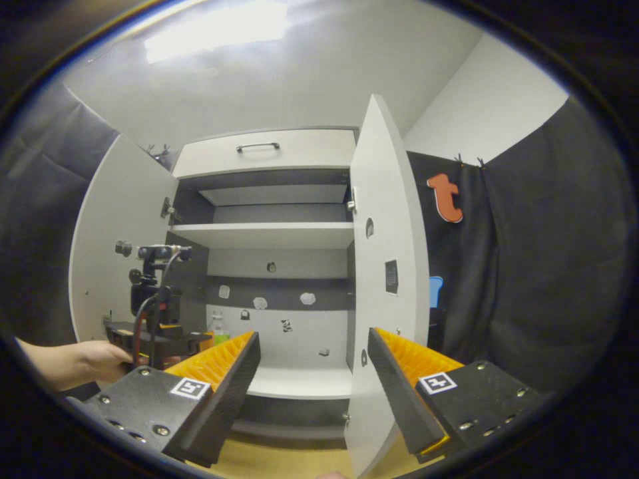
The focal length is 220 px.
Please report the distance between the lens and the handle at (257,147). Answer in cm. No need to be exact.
Roughly 50 cm from the viewpoint.
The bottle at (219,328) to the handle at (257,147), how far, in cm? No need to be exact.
I get 68 cm.
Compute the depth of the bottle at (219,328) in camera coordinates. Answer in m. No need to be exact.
Maybe 0.63 m.
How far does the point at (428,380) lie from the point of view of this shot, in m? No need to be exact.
Looks like 0.06 m.
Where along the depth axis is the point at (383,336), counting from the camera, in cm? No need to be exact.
13 cm from the camera.
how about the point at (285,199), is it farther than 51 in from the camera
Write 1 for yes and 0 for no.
0
